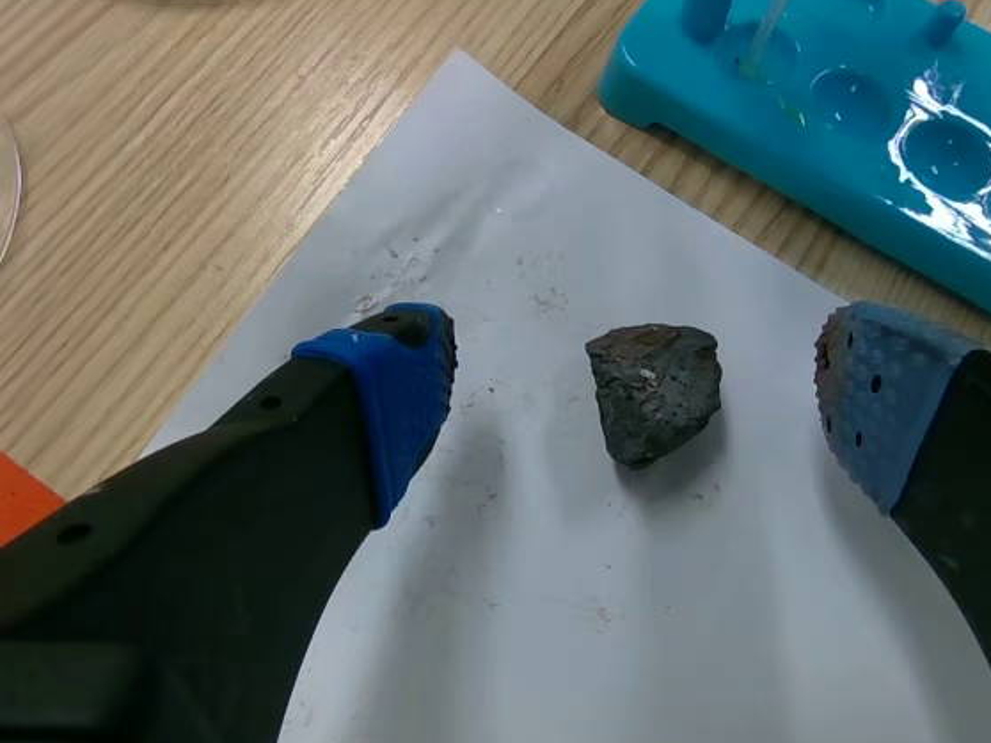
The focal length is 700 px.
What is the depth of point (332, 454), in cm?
9.0
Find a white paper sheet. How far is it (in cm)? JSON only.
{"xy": [535, 269], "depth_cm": 14.2}
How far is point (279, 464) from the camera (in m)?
0.080
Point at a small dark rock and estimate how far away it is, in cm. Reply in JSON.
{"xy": [656, 391], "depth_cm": 11.8}
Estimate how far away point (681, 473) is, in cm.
13.1
